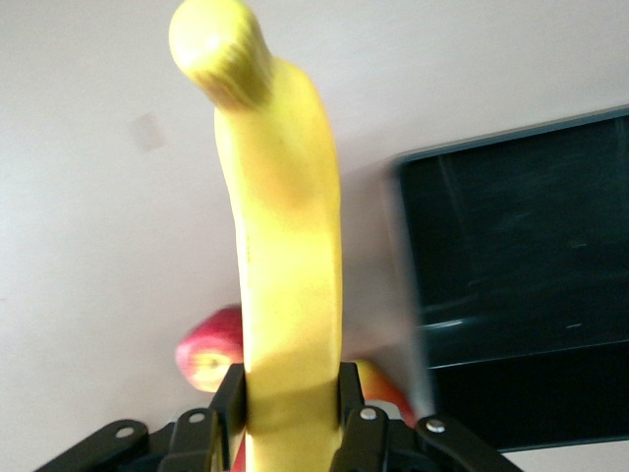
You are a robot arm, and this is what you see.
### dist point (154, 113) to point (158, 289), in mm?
Approximately 173 mm

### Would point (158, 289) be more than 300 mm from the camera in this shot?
Yes

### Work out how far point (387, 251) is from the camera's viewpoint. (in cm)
Approximately 35.7 cm

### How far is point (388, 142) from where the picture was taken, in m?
Approximately 0.325 m

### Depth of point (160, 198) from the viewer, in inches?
Approximately 14.1 in

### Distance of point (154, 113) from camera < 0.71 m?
Yes

